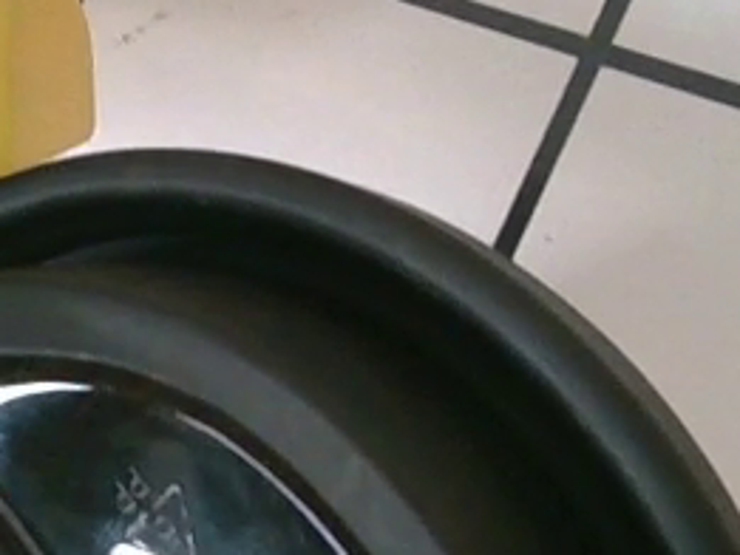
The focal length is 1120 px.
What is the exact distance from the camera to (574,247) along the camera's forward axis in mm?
189

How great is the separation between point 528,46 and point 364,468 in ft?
0.46

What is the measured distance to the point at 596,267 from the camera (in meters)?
0.19

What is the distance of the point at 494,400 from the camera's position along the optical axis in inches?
3.09

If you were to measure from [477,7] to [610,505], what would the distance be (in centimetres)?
14.0

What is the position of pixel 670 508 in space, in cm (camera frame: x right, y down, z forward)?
(1.9, 1.5, 7.4)

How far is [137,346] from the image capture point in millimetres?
70

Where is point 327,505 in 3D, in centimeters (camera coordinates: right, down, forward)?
(-0.3, 1.4, 6.8)

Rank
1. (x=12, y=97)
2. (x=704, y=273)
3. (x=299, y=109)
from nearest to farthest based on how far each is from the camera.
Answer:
(x=12, y=97) < (x=704, y=273) < (x=299, y=109)

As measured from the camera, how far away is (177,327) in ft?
0.23

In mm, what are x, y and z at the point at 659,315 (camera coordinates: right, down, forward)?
(45, 6, 184)

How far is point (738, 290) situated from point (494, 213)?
0.04 meters

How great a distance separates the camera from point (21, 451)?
0.248 ft

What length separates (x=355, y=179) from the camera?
0.655 feet

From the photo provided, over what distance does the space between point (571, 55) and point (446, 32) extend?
0.072 ft

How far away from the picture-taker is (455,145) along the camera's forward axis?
0.645ft

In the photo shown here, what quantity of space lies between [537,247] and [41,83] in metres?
0.10

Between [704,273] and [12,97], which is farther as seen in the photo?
[704,273]

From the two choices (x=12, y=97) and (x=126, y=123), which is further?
(x=126, y=123)

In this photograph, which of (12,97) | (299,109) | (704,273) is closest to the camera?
(12,97)

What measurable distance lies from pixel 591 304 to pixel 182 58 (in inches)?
3.49

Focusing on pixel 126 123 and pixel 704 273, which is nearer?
pixel 704 273

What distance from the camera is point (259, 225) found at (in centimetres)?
8.0
